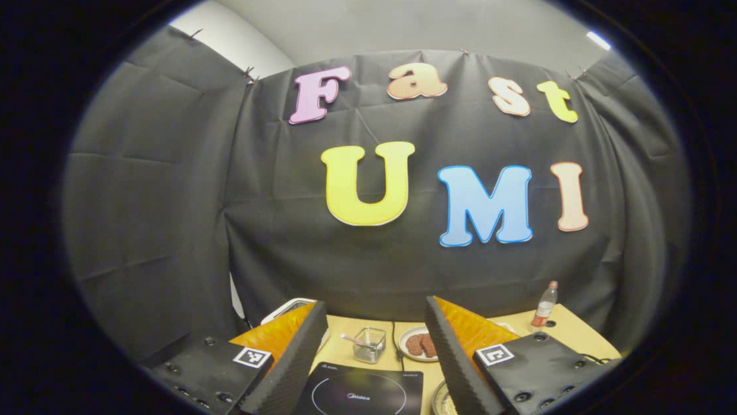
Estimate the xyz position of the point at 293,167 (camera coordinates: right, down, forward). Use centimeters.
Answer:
(-32.3, -19.2, 84.8)

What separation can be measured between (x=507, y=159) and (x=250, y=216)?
1.107 m

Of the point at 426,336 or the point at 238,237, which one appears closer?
the point at 426,336

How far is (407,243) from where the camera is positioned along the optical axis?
2.457 feet

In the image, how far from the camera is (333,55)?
88.57 inches

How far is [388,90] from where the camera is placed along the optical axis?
2.684 feet

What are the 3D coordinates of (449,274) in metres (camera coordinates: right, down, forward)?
(0.303, 0.284, 0.716)

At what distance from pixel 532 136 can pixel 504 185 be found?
1.017 feet

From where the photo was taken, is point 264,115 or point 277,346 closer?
point 277,346

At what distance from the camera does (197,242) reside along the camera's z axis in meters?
0.657

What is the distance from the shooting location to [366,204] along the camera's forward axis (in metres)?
0.778

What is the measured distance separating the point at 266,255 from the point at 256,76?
4.481ft

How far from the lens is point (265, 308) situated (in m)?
0.876

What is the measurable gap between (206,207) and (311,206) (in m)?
0.493

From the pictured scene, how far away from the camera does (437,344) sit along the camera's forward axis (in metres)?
0.096

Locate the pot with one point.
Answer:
[444, 405]

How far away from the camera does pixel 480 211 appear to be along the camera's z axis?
0.691 meters

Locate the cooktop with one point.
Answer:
(358, 398)

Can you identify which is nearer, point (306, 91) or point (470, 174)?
point (470, 174)
